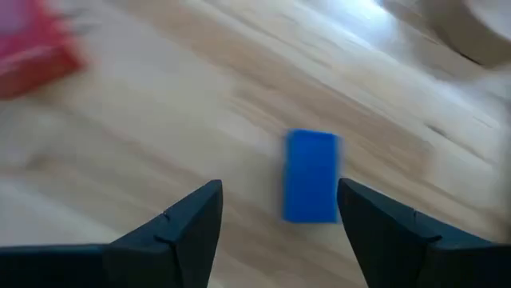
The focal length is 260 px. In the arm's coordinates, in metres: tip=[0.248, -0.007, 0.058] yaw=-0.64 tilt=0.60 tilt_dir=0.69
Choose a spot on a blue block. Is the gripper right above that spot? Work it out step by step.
Blue block: pixel (311, 176)
Spot straight below the gripper: (258, 193)
Offset right in the image ≈ 0.035 m
Offset up in the image ≈ 0.011 m
Image right, in the arm's axes = (cos(yaw), sin(yaw)) = (cos(-0.64), sin(-0.64)) = (0.802, -0.597)
Image up, in the arm's axes = (-sin(yaw), cos(yaw)) = (0.597, 0.802)
Move = offset right × image right + offset up × image up = 0.035 × (0.802, -0.597) + 0.011 × (0.597, 0.802) = (0.035, -0.012) m
Goal = tip + move = (0.248, -0.007) + (0.035, -0.012) = (0.283, -0.019) m
Distance to move = √(0.035² + (-0.012)²) = 0.037 m
Lined up (within 0.02 m)? 0.037 ≥ 0.02, so no
